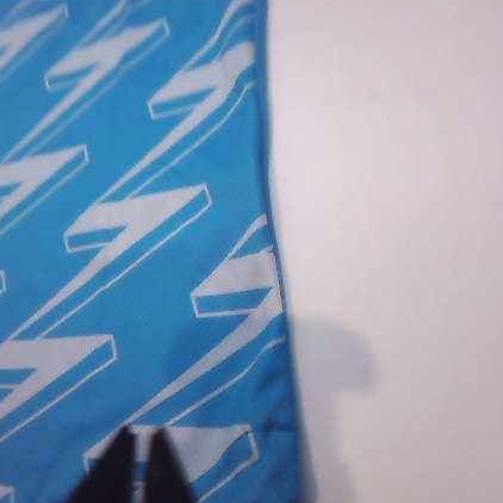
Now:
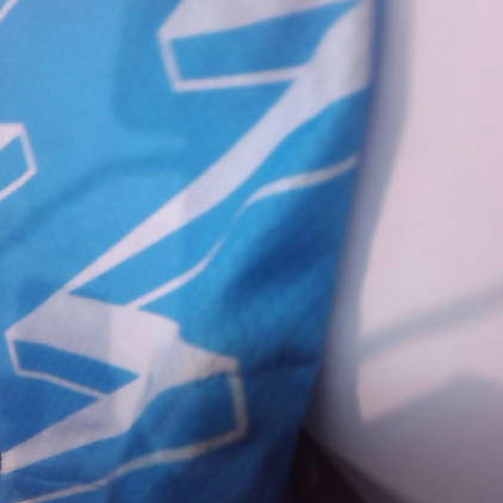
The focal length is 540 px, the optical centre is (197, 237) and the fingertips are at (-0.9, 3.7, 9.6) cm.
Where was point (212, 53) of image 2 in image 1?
[214, 302]
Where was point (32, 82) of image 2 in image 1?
[122, 314]
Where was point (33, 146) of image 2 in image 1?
[117, 345]
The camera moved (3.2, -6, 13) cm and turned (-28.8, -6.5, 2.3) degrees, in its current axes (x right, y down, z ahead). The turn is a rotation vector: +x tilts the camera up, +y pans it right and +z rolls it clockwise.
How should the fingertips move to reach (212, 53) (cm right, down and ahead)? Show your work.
Match in image 1: (214, 302)
Lens distortion: small
Without the rotation = (214, 302) rotated by (28.8, 6.5, -2.3) degrees = (278, 16)
Parallax in x = 278 - 212 = 66 px
Pixels from centre = 278 - 197 = 81 px
Depth = (focal length · move right - pixels from centre · move ahead) / parallax = (540 · 3.2 - 81 · 13) / 66 = (1728 - 1053) / 66 = 675 / 66 = 10.2 cm
Right of the camera = (x - centre x) · depth / focal length = (212 - 197) · 10.2 / 540 = 0.3 cm
Down from the camera = (y - centre y) · depth / focal length = (53 - 237) · 10.2 / 540 = -3.5 cm
From the fingertips = (right, down, depth) - fingertips = (0.3, -3.5, 10.2) - (-0.9, 3.7, 9.6) = (1.2, -7.2, 0.6) cm
Between the fingers? no
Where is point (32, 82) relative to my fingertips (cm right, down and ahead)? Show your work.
Match in image 1: (122, 314)
Lens distortion: small
Without the rotation = (122, 314) rotated by (28.8, 6.5, -2.3) degrees = (180, 35)
Parallax in x = 180 - 32 = 148 px
Pixels from centre = 180 - 197 = -17 px
Depth = (focal length · move right - pixels from centre · move ahead) / parallax = (540 · 3.2 - (-17) · 13) / 148 = (1728 - (-221)) / 148 = 1949 / 148 = 13.2 cm
Right of the camera = (x - centre x) · depth / focal length = (32 - 197) · 13.2 / 540 = -4.0 cm
Down from the camera = (y - centre y) · depth / focal length = (82 - 237) · 13.2 / 540 = -3.8 cm
From the fingertips = (right, down, depth) - fingertips = (-4.0, -3.8, 13.2) - (-0.9, 3.7, 9.6) = (-3.1, -7.5, 3.6) cm
Between the fingers? no
